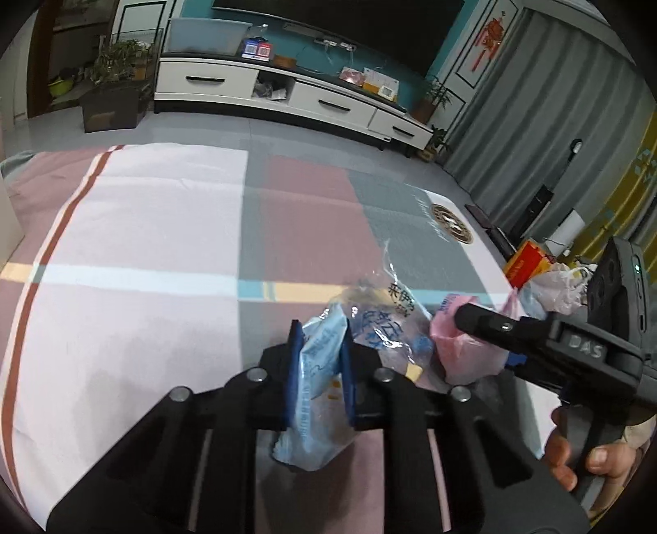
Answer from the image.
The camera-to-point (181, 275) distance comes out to 136 mm.
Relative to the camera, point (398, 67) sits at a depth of 1475 mm.
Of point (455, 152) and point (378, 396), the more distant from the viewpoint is point (455, 152).
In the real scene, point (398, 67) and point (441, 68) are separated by 458 mm, point to point.
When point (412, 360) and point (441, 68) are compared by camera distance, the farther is point (441, 68).
